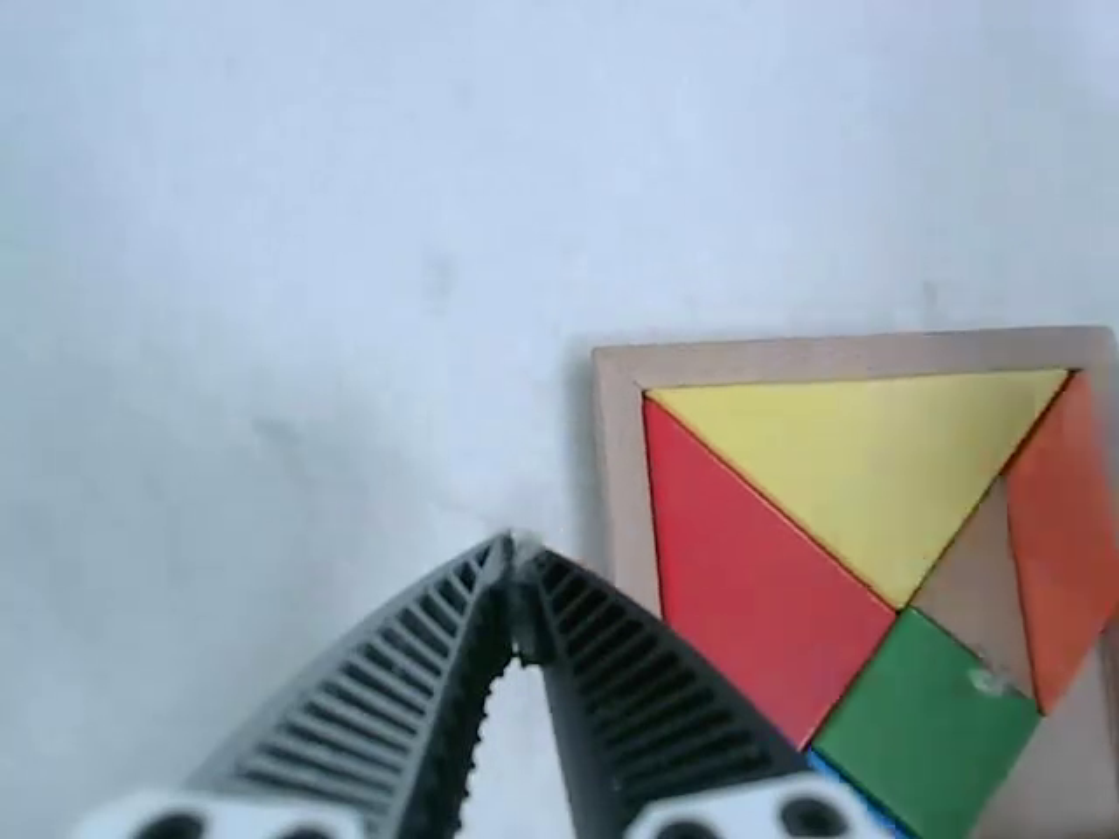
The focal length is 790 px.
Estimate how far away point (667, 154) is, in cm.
18.1
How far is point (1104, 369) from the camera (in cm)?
17.1
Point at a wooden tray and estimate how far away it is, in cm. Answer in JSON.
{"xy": [1062, 787], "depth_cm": 16.3}
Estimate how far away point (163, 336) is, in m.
0.163
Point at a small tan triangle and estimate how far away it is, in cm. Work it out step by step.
Location: (969, 593)
Edges: (913, 602), (1017, 587)
Size in pixels = sqrt((1017 - 913)**2 + (602 - 587)**2) = 105 px
Actual size ~ 2.2 cm
Depth = focal length * actual size / size in pixels = 790 * 2.2 / 105 = 16.6 cm
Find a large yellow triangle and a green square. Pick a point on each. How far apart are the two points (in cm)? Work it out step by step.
Large yellow triangle: at (880, 464), depth ~ 16.2 cm
Green square: at (931, 741), depth ~ 15.4 cm
Difference across the image ~ 5.4 cm
Depth difference = 16.2 - 15.4 = 0.8 cm
Distance = sqrt(difference across the image**2 + depth difference**2) = sqrt(5.4**2 + 0.8**2) = 5.5 cm
